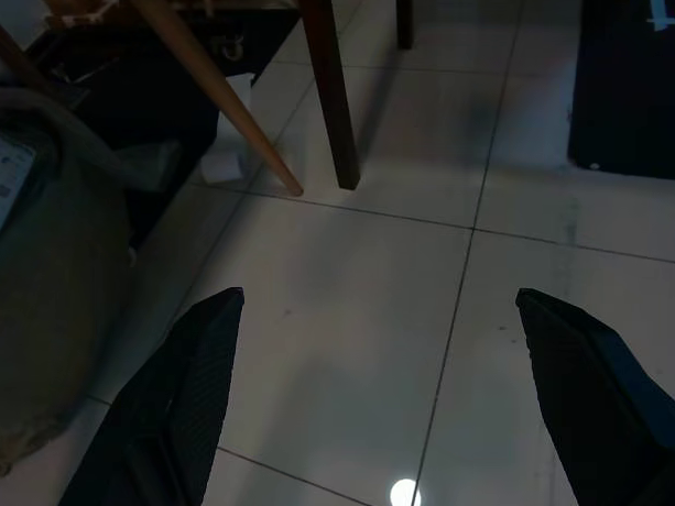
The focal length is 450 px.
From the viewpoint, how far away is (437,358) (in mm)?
755

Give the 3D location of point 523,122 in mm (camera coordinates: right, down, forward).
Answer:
(423, -297, 1019)

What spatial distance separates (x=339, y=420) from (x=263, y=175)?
0.605 m

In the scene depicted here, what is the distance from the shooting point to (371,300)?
32.96 inches

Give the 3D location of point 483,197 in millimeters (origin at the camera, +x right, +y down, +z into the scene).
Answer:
(300, -114, 922)

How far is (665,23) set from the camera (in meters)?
1.128

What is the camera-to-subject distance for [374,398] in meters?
0.736

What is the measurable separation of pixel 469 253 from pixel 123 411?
0.835 m

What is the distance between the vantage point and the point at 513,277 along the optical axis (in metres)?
0.813

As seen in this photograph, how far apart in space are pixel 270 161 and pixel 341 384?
461 millimetres

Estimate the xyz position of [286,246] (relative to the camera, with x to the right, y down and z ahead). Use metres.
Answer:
(-0.106, -0.013, 0.941)

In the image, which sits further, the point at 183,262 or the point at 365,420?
the point at 183,262

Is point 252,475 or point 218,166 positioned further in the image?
point 218,166

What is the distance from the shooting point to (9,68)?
3.017ft

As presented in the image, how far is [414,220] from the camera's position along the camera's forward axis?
92.1cm

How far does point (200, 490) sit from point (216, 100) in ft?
2.575

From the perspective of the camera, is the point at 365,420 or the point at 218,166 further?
the point at 218,166

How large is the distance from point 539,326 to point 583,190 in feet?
3.006

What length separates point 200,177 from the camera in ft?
3.650

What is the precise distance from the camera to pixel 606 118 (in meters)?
0.982

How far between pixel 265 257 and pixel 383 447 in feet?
1.431
